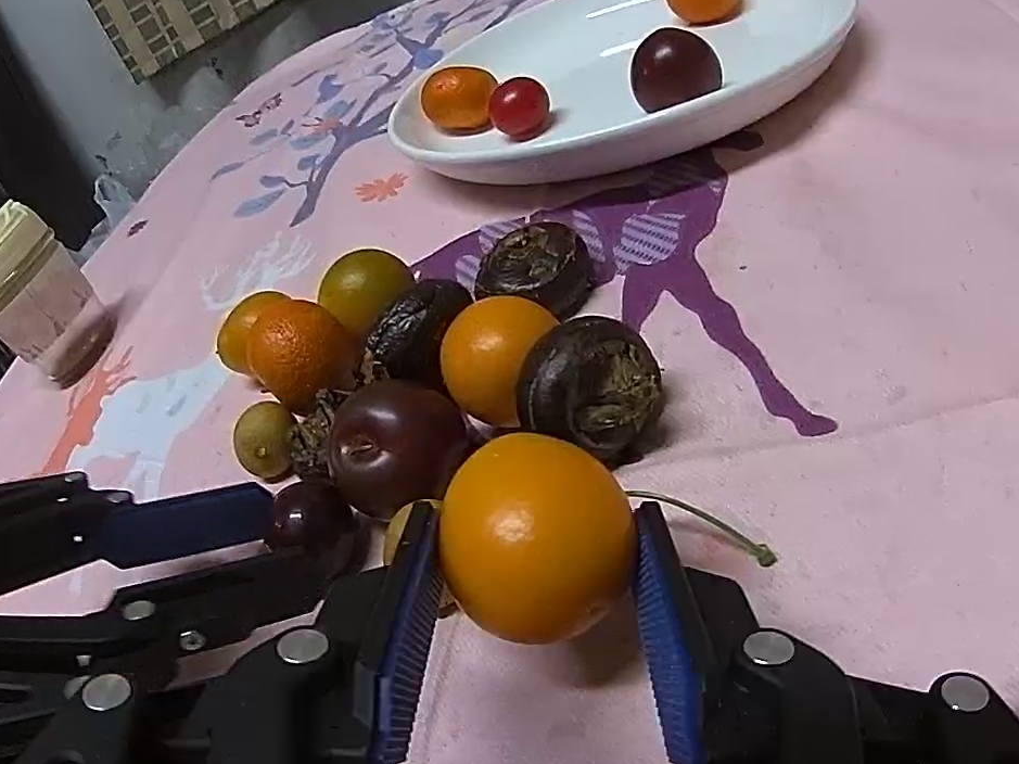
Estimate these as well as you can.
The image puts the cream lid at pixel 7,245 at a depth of 33 cm.
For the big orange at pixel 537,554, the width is 3 cm.
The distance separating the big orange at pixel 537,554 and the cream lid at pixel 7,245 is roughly 43 cm.
